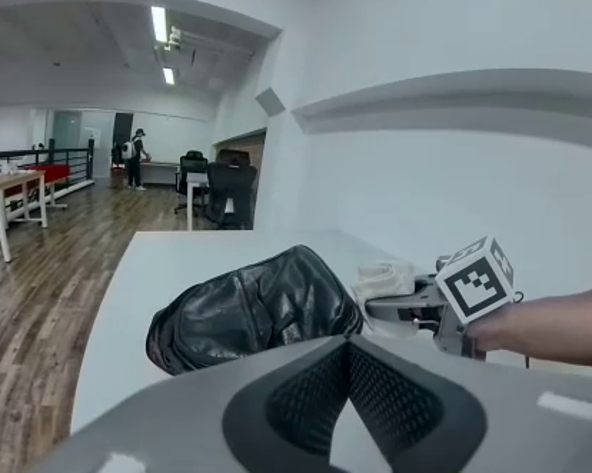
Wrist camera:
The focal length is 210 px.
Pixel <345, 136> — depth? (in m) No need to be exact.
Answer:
1.2 m.
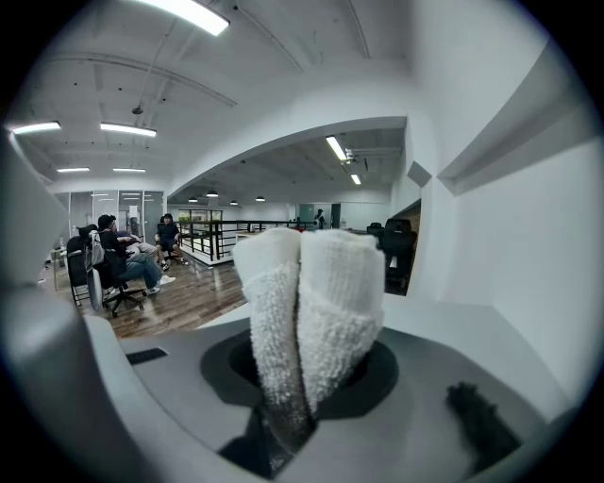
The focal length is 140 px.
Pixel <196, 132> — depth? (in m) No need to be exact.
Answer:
2.8 m.
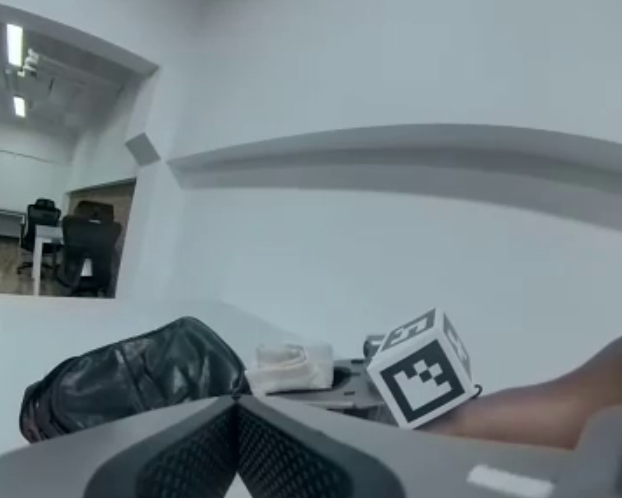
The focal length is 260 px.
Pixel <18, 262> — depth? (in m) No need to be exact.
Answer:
2.5 m.
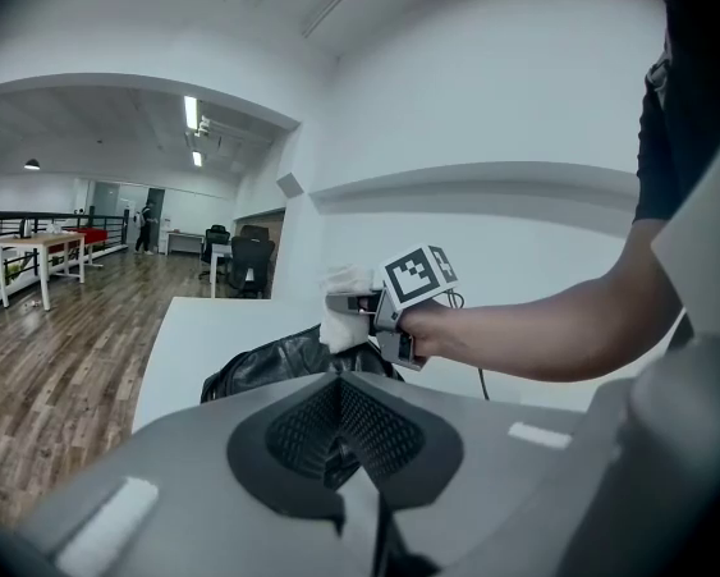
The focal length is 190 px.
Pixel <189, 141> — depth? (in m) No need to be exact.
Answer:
2.4 m.
